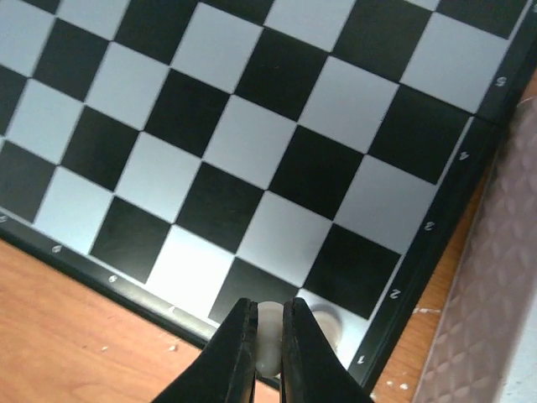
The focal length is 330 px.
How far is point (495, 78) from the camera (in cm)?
13.2
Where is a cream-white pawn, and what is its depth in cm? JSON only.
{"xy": [269, 311], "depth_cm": 10.2}
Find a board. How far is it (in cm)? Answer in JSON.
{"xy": [205, 154], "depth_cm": 14.5}
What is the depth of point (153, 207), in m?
0.148
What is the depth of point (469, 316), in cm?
12.7
